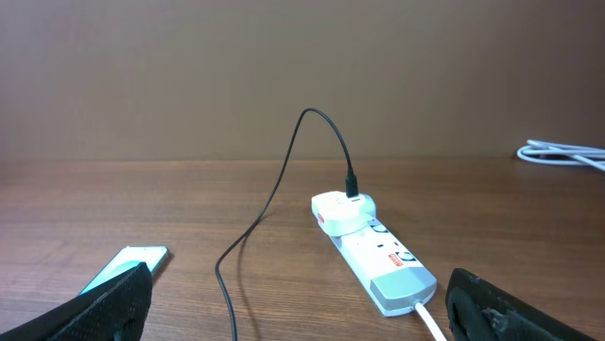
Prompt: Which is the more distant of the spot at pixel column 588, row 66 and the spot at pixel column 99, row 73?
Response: spot at pixel column 99, row 73

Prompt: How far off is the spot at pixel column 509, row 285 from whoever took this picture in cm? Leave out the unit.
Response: 31

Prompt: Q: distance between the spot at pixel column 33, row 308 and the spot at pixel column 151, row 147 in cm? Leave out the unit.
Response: 42

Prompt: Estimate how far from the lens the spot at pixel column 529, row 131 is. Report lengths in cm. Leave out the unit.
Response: 56

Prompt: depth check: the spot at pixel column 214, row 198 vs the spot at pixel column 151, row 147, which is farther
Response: spot at pixel column 151, row 147

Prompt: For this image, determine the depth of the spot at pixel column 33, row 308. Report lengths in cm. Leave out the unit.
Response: 33

